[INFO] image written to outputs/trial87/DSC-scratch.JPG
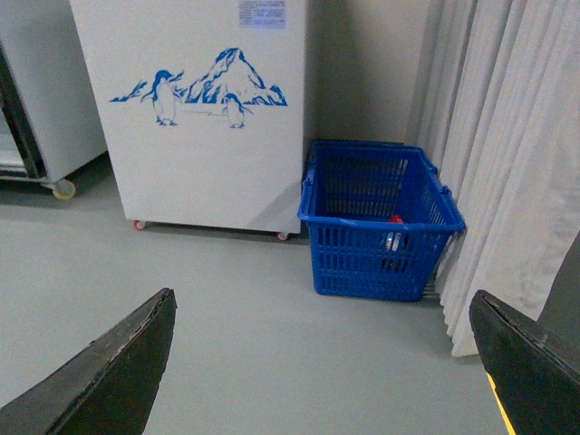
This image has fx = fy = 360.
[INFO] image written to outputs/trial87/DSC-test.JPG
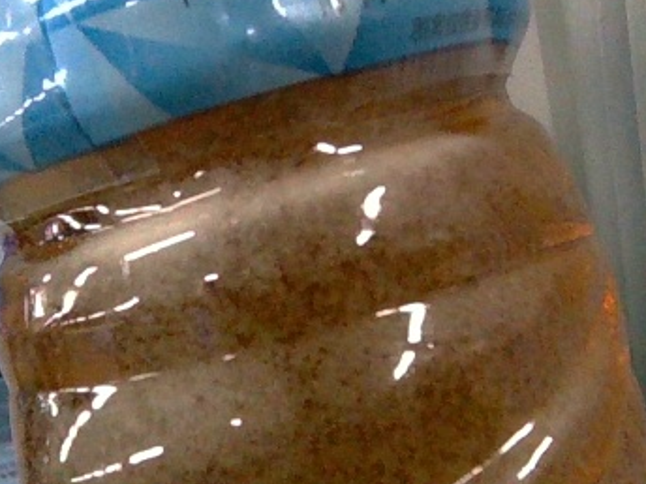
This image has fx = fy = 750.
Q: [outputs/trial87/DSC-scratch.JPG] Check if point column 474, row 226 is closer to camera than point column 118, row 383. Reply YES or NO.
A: NO
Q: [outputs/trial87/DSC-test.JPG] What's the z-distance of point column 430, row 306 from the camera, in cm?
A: 6.6 cm
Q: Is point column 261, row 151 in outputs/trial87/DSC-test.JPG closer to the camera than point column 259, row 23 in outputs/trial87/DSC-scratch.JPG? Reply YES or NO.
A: YES
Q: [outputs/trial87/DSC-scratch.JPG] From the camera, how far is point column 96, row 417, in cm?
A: 6.8 cm
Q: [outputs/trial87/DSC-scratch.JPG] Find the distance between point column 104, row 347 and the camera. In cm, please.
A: 7.6 cm
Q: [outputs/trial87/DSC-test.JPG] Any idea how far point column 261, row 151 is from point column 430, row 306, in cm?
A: 2.0 cm
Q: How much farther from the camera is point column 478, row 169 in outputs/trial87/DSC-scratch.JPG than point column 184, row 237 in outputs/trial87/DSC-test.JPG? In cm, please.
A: 59.3 cm
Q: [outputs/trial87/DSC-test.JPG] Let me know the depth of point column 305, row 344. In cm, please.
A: 6.5 cm
